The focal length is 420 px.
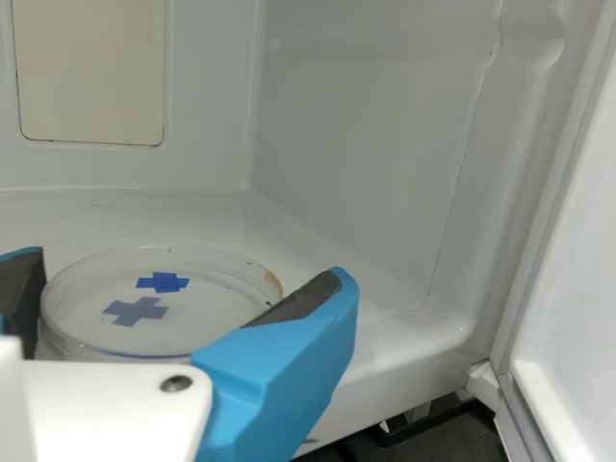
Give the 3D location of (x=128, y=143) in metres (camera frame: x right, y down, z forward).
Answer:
(-0.158, -0.075, 0.364)

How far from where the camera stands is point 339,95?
30.2cm

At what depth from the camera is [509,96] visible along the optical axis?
195 millimetres

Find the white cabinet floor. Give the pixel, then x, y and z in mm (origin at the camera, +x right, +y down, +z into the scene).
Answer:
(173, 217), at (-109, -11, 332)

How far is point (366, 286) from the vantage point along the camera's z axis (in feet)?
0.837

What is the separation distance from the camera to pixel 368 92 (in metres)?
0.277

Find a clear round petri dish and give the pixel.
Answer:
(208, 322)

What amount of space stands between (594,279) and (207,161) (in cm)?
33.3

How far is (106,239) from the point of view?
27.9 cm

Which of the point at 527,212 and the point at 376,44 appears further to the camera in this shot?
the point at 376,44

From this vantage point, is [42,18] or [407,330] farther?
[42,18]

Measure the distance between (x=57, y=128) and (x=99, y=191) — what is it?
0.185ft

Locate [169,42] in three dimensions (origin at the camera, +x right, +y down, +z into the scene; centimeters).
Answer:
(-11.9, -15.8, 35.5)

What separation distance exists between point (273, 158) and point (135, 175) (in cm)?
12.4

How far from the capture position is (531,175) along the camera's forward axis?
0.190m

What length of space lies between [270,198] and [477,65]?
0.224m

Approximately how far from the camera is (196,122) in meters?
0.387

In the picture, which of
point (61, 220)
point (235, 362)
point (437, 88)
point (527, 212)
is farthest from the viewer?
point (61, 220)

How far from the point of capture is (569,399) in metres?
0.154
